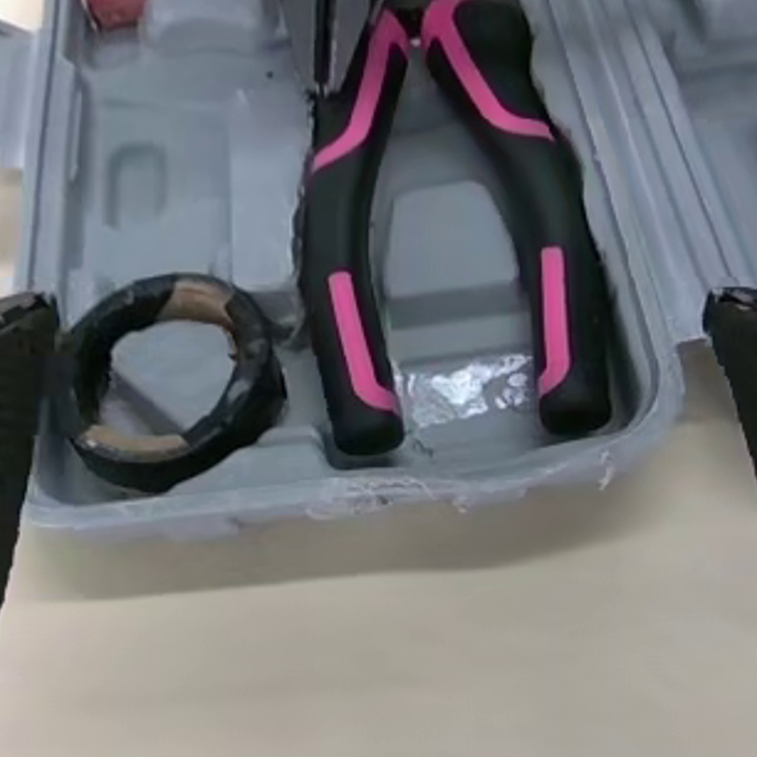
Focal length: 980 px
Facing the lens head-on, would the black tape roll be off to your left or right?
right

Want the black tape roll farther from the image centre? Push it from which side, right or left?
right

